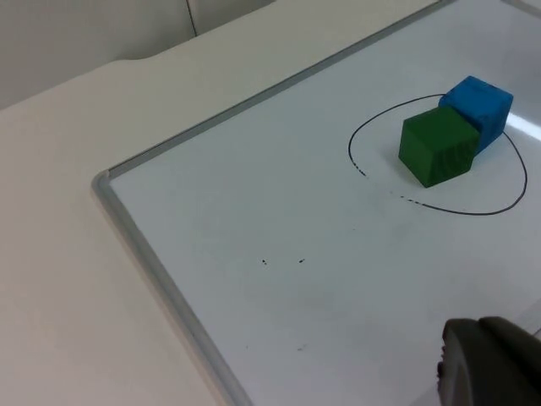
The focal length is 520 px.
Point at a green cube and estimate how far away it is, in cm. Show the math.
Position in the image: (440, 141)
Opposite edges: (401, 159), (476, 130)
Size in pixels = √((476 - 401)² + (159 - 130)²) = 80 px
Real size ≈ 7.5 cm
Distance from the camera = focal length × real size / size in pixels = 520 × 7.5 / 80 = 48.8 cm
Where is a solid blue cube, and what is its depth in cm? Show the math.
Position in the image: (479, 101)
Opposite edges: (461, 82), (501, 133)
Size in pixels = √((501 - 461)² + (133 - 82)²) = 65 px
Real size ≈ 6.3 cm
Distance from the camera = focal length × real size / size in pixels = 520 × 6.3 / 65 = 50.4 cm
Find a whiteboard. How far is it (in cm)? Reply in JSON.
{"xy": [314, 283], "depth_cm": 44.2}
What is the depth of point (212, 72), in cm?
66.6
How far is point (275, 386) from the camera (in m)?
0.388
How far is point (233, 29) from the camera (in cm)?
72.9
